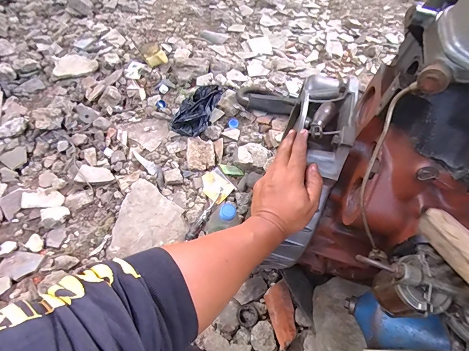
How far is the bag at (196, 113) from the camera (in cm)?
98.2
